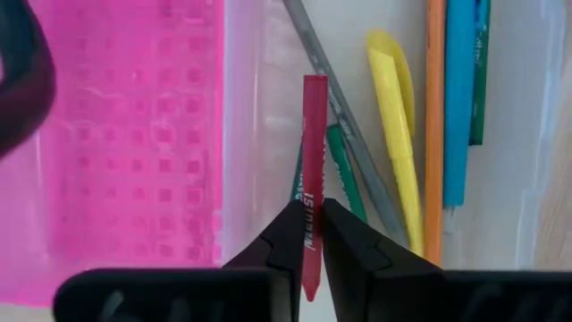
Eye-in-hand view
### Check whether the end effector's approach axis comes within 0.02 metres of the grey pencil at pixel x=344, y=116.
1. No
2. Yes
1

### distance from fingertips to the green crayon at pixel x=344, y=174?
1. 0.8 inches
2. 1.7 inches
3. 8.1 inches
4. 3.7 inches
2

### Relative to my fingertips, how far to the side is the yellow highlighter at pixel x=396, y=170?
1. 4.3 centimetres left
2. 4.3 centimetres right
2

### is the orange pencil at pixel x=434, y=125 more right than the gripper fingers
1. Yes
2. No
1

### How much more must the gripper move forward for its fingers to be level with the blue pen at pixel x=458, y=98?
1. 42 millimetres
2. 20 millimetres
1

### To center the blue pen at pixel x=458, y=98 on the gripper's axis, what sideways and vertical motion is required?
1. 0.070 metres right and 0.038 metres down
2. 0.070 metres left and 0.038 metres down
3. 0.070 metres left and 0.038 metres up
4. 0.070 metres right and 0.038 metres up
4

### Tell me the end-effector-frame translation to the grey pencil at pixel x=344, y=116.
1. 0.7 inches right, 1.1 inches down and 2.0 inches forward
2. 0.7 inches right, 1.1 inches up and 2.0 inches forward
2

